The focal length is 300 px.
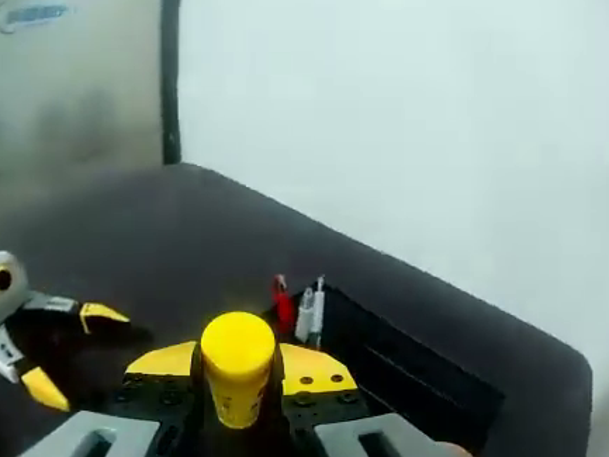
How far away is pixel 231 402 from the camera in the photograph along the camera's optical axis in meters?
0.12

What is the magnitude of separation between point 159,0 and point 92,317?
0.96 metres

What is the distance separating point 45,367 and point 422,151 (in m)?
0.61

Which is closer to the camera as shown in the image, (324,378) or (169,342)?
(324,378)

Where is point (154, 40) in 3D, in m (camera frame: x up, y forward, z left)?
(0.608, 0.725, 0.454)

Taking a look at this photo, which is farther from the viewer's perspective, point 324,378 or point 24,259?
point 24,259

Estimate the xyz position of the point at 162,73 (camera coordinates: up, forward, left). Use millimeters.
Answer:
(508, 797, 444)

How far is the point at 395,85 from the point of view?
1.430 feet

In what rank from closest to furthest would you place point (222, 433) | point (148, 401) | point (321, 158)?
1. point (148, 401)
2. point (222, 433)
3. point (321, 158)

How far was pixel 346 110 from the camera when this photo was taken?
0.51 metres

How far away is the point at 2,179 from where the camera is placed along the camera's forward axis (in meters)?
0.52

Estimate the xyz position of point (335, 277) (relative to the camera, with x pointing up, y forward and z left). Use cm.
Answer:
(-7.9, 48.0, -5.2)

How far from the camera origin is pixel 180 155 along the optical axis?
943mm

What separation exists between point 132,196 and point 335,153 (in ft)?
1.64

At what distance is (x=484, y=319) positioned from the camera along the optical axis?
1.337 feet

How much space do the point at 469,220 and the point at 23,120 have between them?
1077mm

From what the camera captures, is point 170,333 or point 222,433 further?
point 170,333

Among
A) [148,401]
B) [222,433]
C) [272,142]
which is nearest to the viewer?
[148,401]

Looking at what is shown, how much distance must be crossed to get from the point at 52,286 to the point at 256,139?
0.54 meters

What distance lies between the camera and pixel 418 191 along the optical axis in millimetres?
480

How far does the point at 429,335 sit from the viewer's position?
381 mm

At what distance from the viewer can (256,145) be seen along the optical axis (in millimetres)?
694

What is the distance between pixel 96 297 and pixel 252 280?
0.24m
